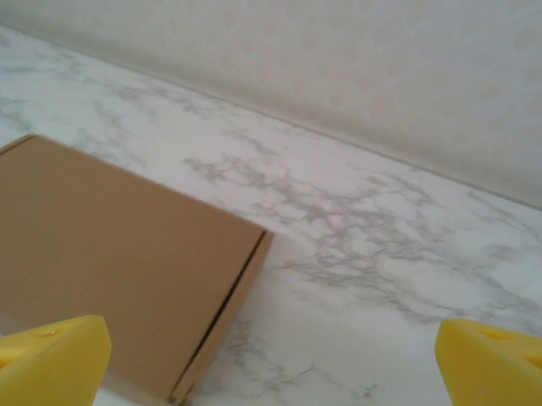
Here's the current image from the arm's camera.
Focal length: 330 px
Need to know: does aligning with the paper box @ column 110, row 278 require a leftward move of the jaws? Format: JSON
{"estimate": true}
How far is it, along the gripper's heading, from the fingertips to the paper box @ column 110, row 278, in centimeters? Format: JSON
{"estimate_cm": 13.8}
